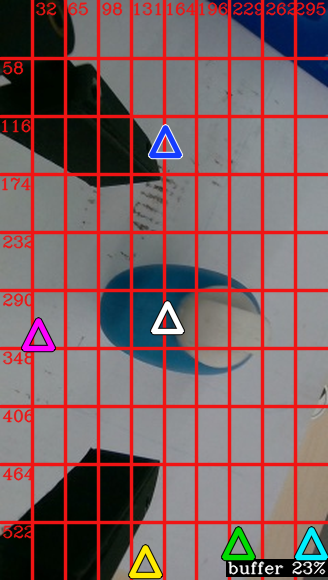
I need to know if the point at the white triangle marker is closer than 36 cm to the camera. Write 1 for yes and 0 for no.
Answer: 1
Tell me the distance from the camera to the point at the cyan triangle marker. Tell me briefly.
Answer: Looks like 35.1 cm.
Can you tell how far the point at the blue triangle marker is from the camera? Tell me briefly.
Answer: 31.2 cm from the camera.
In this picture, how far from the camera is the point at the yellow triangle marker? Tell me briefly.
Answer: It's 29.2 cm away.
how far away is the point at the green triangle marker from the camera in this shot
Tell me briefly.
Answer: Looks like 31.2 cm.
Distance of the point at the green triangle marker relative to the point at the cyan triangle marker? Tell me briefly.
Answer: That's roughly 10.9 cm.
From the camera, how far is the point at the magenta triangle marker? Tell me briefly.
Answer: Somewhere near 28.1 cm.
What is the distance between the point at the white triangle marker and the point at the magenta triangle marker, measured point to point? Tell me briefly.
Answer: Around 16.3 cm.
